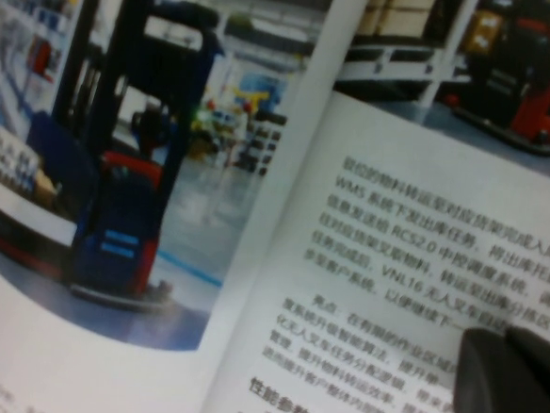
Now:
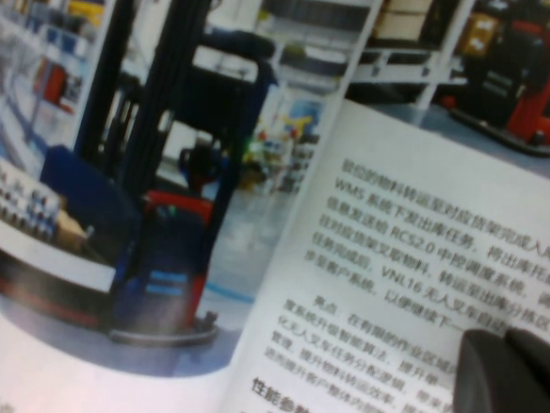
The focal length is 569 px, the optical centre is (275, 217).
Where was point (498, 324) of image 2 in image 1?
[499, 323]
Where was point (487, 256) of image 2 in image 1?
[489, 255]
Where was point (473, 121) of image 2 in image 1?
[476, 119]
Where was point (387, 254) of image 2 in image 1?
[388, 253]
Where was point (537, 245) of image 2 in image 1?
[539, 244]
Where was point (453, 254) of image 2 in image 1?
[455, 253]
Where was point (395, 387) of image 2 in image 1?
[394, 386]
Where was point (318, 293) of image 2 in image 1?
[318, 292]
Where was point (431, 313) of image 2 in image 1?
[432, 312]
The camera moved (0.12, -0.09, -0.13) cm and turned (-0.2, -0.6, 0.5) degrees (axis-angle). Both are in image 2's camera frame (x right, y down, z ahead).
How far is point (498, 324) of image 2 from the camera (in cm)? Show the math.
In image 1: (499, 323)
Lens distortion: small
Without the rotation = (499, 323) rotated by (0.2, 0.6, -0.5) degrees = (507, 319)
Shift in x = 507 - 498 = 9 px, too small to triangulate
Depth by eye ~ 11.4 cm
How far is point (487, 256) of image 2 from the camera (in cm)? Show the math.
In image 1: (489, 255)
Lens distortion: small
Without the rotation = (489, 255) rotated by (0.2, 0.6, -0.5) degrees = (496, 251)
Shift in x = 496 - 487 = 9 px, too small to triangulate
Depth by eye ~ 11.3 cm
